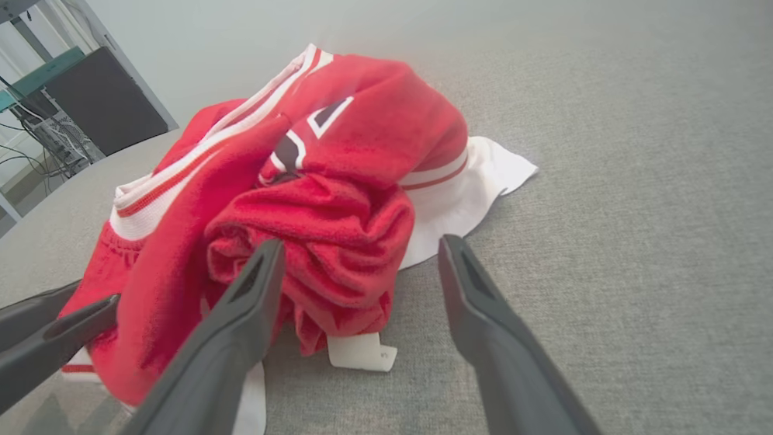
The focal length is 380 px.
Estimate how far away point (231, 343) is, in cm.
7.4
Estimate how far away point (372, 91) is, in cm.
12.9
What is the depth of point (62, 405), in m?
0.231
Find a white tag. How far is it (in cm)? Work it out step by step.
Pixel: (361, 351)
Opposite edges: (328, 352), (396, 352)
Size in pixels = 396 - 328 = 68 px
True size ≈ 3.0 cm
Distance = focal length · true size / size in pixels = 380 · 3.0 / 68 = 16.8 cm
